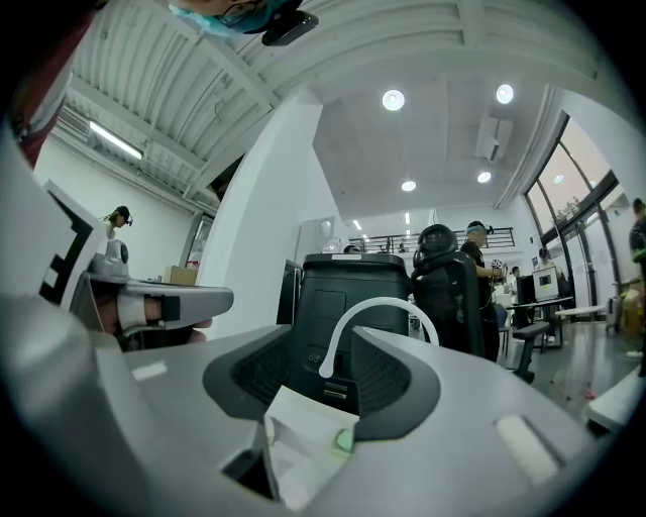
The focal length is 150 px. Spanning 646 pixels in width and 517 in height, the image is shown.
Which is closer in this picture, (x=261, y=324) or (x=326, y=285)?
(x=261, y=324)

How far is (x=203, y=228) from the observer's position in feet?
5.889

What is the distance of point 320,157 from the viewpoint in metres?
4.858

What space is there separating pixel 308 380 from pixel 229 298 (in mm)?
674

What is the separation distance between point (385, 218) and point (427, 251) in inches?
252.25

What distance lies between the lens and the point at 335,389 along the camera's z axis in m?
0.517

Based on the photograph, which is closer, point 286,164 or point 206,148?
point 286,164

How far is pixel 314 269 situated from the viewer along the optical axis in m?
0.756

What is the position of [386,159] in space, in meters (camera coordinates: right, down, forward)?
(2.119, -3.176, 4.453)

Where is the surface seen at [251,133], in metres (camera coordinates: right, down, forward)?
(-0.796, -1.346, 1.370)

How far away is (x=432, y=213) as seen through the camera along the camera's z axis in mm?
5463

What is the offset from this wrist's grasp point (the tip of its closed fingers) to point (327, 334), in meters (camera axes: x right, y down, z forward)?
(0.027, 0.298, 0.512)

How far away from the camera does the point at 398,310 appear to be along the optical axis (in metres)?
0.589

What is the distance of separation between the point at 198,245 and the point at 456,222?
7556 mm

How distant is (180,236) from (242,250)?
3.932 m

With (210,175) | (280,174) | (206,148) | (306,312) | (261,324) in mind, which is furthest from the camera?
(210,175)

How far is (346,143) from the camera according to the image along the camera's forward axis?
430.5 centimetres

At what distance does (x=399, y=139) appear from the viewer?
3.747 metres

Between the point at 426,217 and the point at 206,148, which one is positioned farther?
the point at 426,217

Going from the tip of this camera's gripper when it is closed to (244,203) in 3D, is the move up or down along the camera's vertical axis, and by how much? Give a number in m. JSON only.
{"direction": "up", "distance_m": 0.226}

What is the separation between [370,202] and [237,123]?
5949 millimetres

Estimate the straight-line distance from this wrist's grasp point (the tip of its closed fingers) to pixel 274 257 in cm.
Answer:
50.3

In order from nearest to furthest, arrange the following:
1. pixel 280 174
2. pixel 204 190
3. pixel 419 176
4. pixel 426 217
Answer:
pixel 280 174 < pixel 204 190 < pixel 419 176 < pixel 426 217

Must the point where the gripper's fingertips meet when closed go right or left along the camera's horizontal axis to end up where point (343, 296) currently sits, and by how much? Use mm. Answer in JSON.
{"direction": "right", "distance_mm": 99}

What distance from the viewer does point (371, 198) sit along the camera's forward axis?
6.183m

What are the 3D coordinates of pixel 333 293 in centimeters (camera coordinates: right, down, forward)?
(4.8, 17.8, 67.7)

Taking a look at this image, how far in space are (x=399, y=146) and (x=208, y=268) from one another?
5.618m
